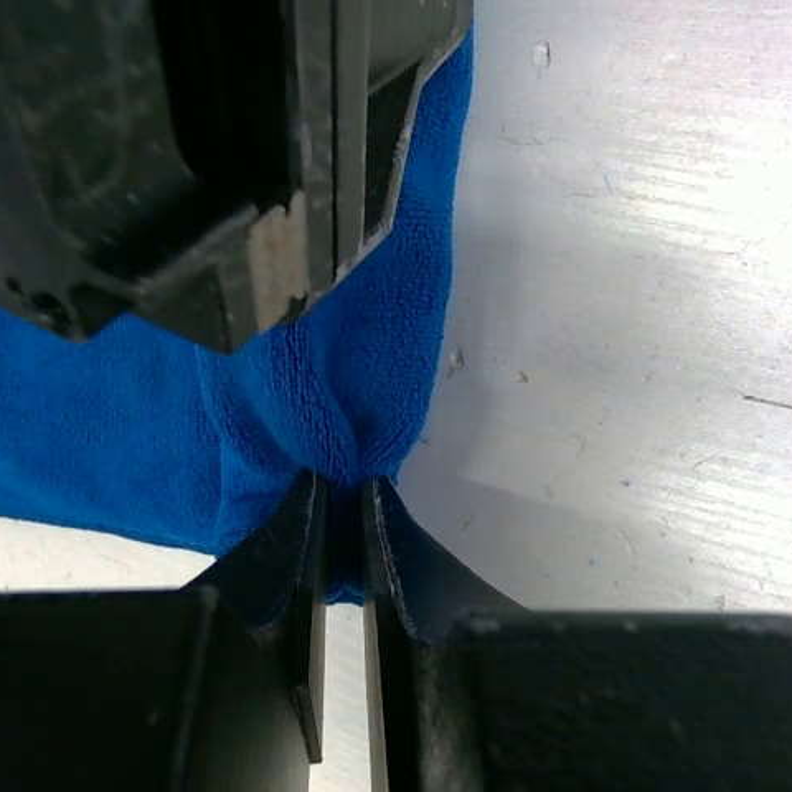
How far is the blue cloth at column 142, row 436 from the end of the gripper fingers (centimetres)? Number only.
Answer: 6.5
